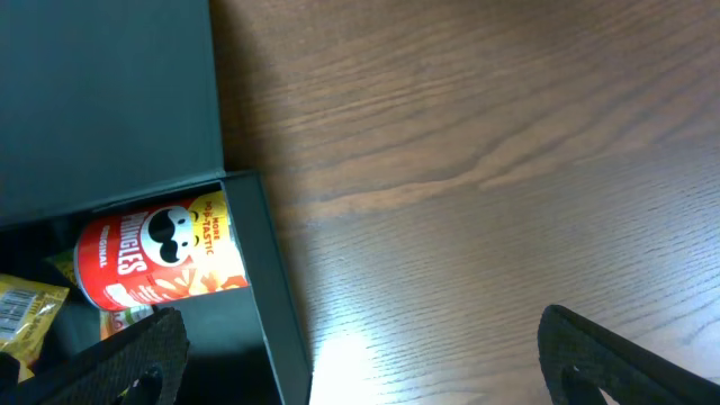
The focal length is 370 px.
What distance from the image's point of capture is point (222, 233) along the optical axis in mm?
219

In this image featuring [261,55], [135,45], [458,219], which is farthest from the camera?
[458,219]

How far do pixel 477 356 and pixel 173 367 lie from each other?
0.282 m

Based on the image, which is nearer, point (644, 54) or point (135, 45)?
point (135, 45)

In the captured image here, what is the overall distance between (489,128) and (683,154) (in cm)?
16.1

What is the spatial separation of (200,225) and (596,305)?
32.0 centimetres

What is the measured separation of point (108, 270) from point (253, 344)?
0.129 m

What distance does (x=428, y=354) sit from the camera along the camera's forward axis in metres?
0.309

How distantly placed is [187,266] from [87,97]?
120 mm

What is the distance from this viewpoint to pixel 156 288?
0.738ft

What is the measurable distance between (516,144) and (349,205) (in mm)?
141

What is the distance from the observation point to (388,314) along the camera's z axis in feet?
0.995

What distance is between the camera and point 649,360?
2.53 inches

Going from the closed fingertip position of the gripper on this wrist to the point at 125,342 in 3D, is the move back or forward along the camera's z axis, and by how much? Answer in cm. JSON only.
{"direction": "back", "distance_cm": 2.2}

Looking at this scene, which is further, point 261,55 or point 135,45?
point 261,55

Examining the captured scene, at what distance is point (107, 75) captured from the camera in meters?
0.225

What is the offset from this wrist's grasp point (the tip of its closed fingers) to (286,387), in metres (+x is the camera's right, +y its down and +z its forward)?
(-0.045, 0.085, 0.138)

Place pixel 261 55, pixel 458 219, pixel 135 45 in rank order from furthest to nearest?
pixel 458 219 > pixel 261 55 > pixel 135 45

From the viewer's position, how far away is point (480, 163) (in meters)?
0.288

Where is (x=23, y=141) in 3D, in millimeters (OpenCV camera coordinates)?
(-198, -36, 215)

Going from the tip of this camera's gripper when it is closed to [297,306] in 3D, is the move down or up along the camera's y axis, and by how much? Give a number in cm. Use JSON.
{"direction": "down", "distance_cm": 5.2}

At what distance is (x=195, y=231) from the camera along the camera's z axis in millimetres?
220

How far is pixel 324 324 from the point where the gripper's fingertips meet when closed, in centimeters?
22.0

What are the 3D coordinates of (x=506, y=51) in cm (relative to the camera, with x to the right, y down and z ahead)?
(11.5, -11.4, 27.7)

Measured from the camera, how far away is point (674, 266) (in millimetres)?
305

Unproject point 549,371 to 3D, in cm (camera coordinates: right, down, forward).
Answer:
(4.8, 4.3, 9.1)

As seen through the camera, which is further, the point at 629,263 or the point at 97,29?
the point at 629,263
